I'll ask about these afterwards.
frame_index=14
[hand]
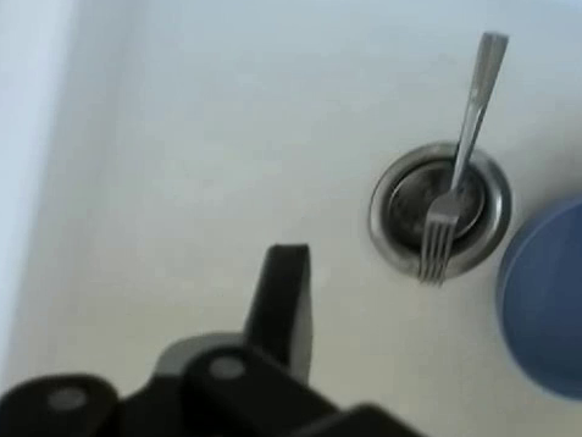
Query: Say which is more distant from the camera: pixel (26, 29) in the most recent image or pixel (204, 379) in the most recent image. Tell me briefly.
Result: Pixel (26, 29) in the most recent image is farther.
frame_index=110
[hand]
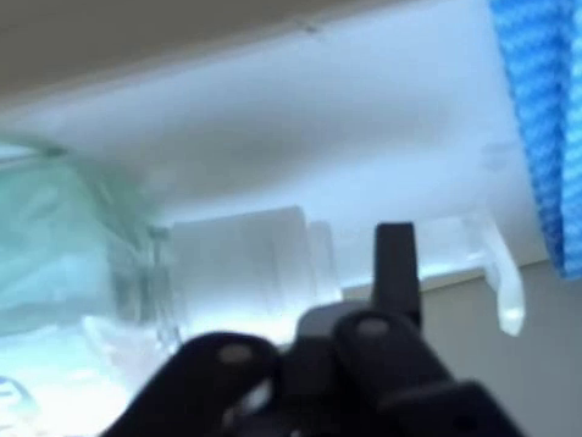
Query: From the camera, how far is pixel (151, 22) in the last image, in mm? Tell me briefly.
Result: Approximately 161 millimeters.
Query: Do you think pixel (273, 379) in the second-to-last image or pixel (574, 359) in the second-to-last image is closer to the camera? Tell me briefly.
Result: It's pixel (273, 379) in the second-to-last image.
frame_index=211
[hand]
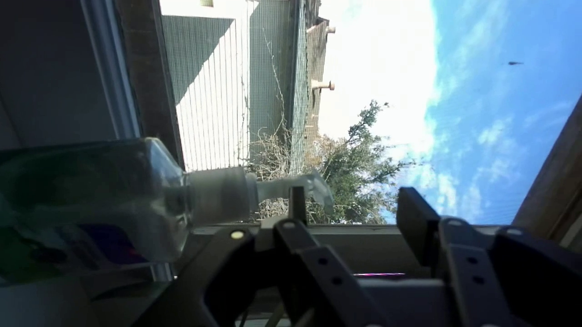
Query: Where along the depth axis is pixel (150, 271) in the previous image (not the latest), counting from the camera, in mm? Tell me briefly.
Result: Somewhere near 185 millimeters.
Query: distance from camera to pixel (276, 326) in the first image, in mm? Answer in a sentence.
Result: The camera is 131 millimeters from pixel (276, 326) in the first image.
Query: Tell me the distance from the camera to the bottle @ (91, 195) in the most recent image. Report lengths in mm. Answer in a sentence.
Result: The bottle @ (91, 195) in the most recent image sits about 133 millimeters away.
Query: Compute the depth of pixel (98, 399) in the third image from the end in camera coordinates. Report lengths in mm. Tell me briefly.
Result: Roughly 112 millimeters.
